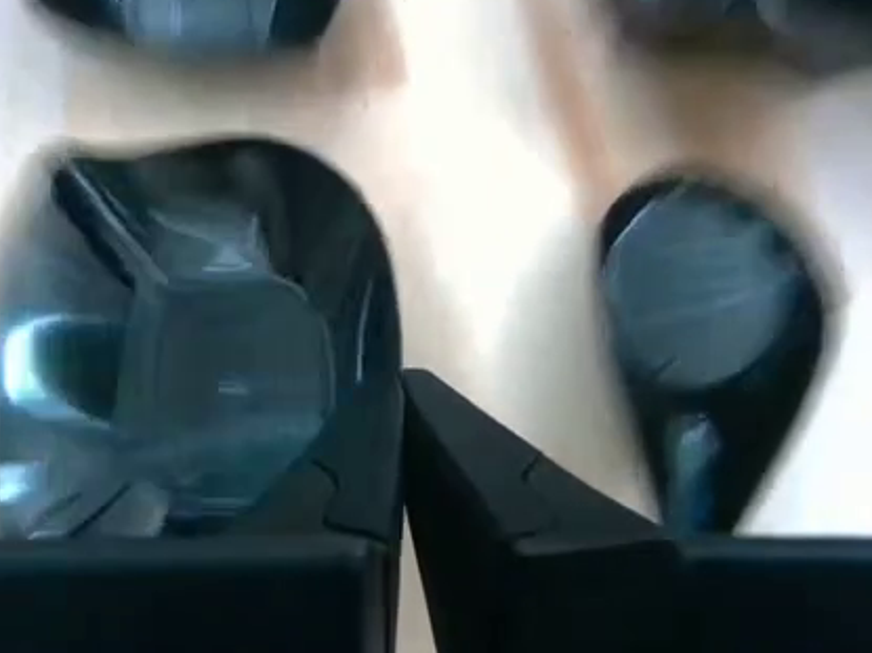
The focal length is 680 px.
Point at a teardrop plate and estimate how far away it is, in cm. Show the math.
Position in the image: (709, 330)
Opposite edges: (623, 378), (822, 316)
Size in the image = √((822 − 623)² + (378 − 316)²) = 208 px
True size ≈ 4.3 cm
Depth = focal length × true size / size in the image = 680 × 4.3 / 208 = 14.1 cm
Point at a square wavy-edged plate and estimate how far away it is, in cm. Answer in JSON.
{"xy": [190, 355], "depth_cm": 14.5}
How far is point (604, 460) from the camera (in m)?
0.14
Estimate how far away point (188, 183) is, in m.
0.16
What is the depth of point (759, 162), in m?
0.17
